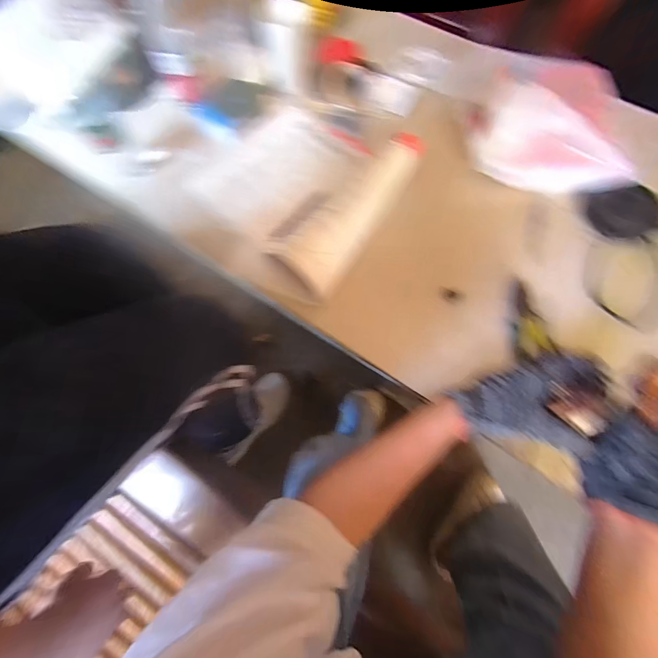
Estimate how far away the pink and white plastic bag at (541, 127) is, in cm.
55.5
